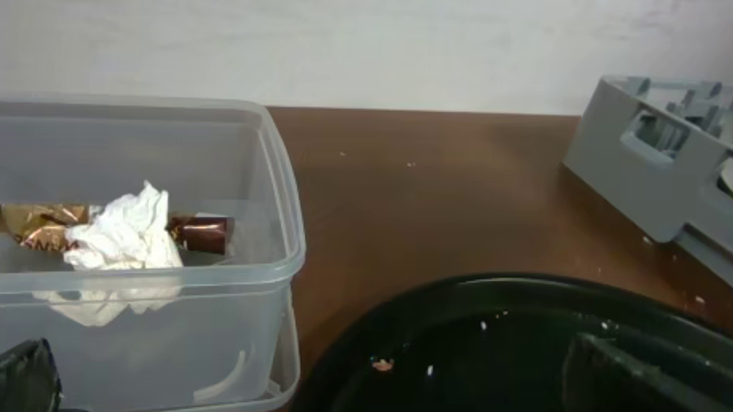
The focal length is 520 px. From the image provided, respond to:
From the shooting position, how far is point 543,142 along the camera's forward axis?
26.09 inches

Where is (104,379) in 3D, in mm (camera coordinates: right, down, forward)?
(-116, 77, 222)

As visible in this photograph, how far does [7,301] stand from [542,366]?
0.970ft

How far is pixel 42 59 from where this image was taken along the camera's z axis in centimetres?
51.8

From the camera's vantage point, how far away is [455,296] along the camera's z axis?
1.174 feet

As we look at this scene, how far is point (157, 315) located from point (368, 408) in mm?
135

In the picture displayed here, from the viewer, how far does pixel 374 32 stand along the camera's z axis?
2.002 feet

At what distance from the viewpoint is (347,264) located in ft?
1.301

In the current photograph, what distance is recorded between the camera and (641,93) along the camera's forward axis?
0.596m

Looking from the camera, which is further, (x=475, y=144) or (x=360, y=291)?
(x=475, y=144)

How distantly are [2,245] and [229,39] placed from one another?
0.334 m

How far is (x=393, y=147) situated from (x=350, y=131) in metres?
0.054

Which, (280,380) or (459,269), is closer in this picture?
(280,380)

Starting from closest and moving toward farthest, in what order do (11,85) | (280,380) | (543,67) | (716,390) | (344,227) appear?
(280,380), (716,390), (344,227), (11,85), (543,67)

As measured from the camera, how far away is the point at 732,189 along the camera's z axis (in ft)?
1.458

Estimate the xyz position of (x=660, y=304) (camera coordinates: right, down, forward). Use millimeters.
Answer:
(204, 68, 386)

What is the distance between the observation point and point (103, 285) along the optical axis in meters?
0.191

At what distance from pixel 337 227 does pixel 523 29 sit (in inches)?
15.72

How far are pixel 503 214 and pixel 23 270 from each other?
0.395m

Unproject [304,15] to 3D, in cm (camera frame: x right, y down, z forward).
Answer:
(-7.1, -21.7, 57.4)

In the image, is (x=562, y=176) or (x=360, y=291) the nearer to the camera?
(x=360, y=291)

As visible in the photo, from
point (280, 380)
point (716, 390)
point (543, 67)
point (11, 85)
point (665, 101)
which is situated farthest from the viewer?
point (543, 67)

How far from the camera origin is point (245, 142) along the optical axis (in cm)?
36.1
